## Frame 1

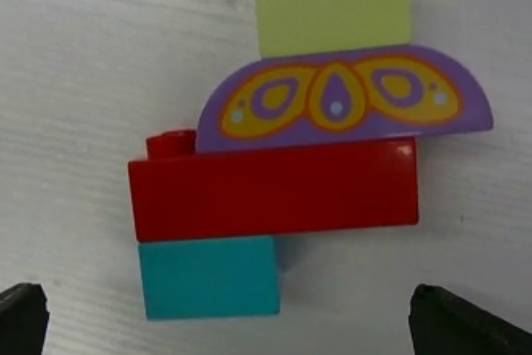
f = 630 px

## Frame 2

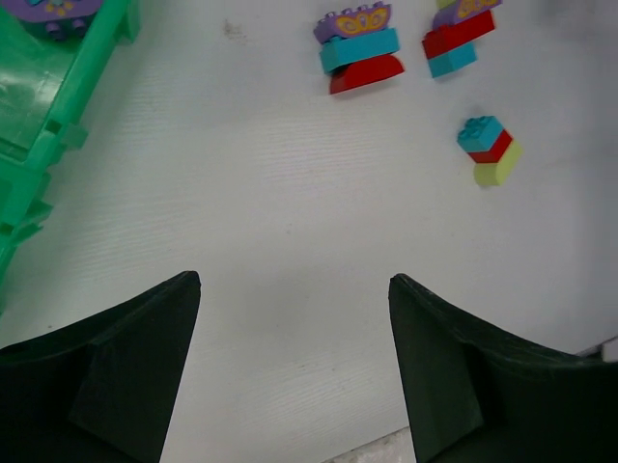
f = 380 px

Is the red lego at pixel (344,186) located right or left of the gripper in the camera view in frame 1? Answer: Right
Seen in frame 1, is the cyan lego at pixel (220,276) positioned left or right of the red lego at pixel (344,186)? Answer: Left
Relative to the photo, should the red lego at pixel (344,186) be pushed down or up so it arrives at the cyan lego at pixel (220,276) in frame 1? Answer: Down
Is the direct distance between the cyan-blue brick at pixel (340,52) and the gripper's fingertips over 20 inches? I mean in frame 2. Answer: No
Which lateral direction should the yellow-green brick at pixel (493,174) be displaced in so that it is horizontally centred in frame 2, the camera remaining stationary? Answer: Left
